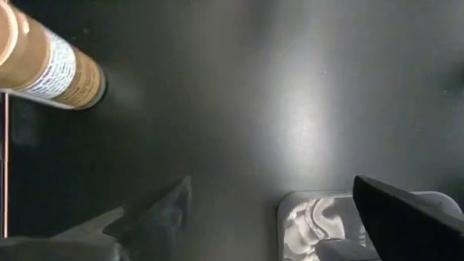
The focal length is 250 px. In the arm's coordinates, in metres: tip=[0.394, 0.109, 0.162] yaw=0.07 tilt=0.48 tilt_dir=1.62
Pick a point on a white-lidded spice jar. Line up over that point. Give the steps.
White-lidded spice jar: at (47, 73)
Going straight down, the gripper lands at: (258, 176)
Error right in the image ≈ -0.161 m
Error up in the image ≈ 0.077 m
Image right, in the arm's axes = (cos(yaw), sin(yaw)) = (cos(0.07), sin(0.07)) = (0.998, 0.070)
Image up, in the arm's axes = (-sin(yaw), cos(yaw)) = (-0.070, 0.998)
Move = error right * image right + error up * image up = -0.161 * (0.998, 0.070) + 0.077 * (-0.070, 0.998) = (-0.166, 0.066) m
Goal = tip + move = (0.394, 0.109) + (-0.166, 0.066) = (0.228, 0.175) m
Distance to move = sqrt((-0.166)^2 + 0.066^2) = 0.179 m
Lined up already (within 0.02 m)? 0.179 >= 0.02, so no
